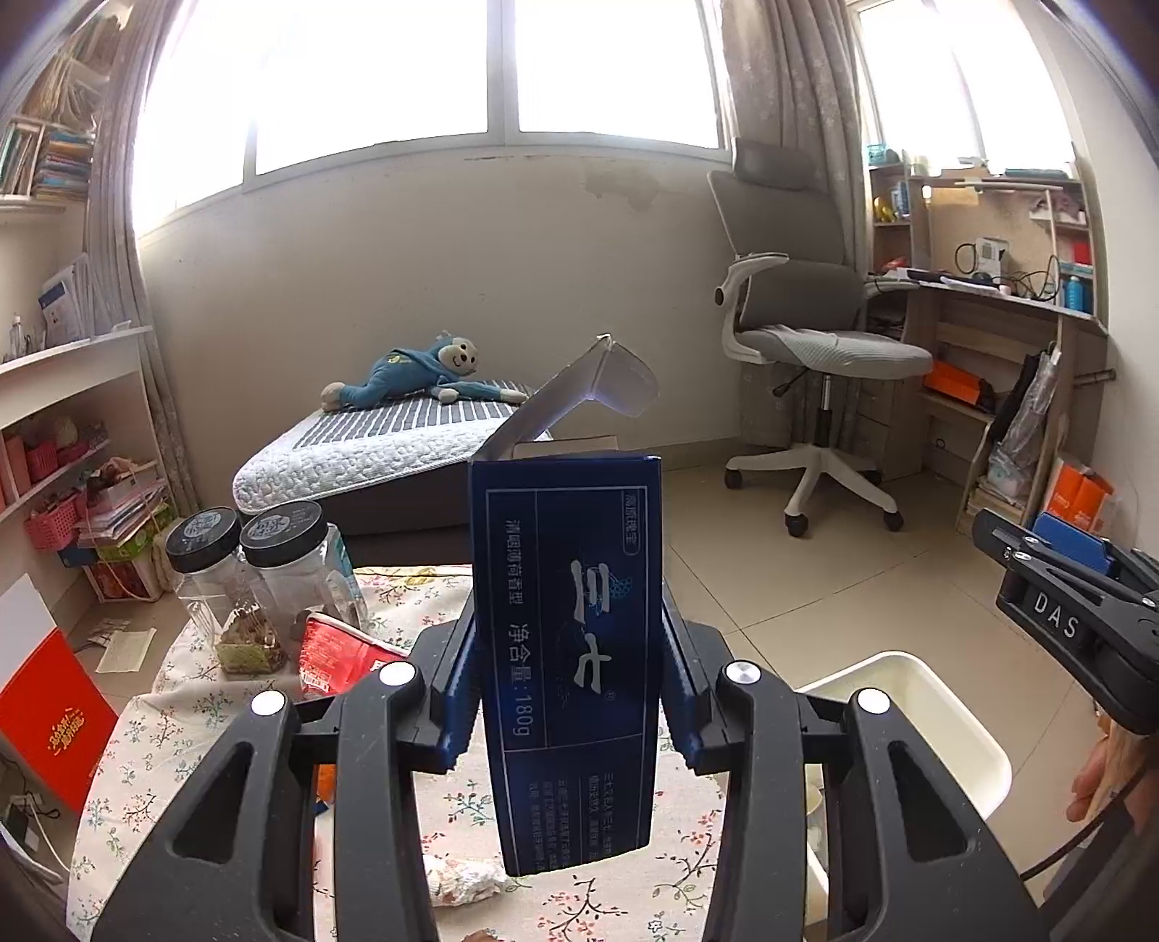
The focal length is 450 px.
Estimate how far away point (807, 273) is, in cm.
106.5
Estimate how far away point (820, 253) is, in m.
1.111
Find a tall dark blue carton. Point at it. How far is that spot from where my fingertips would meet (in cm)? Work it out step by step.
Where the fingertips would meet: at (569, 596), depth: about 13.1 cm
Tall dark blue carton: at (565, 521), depth: about 9.1 cm
Ahead = object depth - fingertip depth = 9.1 - 13.1 = -4.0 cm
Right of the fingertips: about -0.1 cm
Down from the fingertips: about -2.6 cm
Total distance = sqrt(ahead^2 + right^2 + down^2) = sqrt((-4.0)^2 + (-0.1)^2 + (-2.6)^2) = 4.8 cm
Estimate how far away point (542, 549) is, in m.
0.090
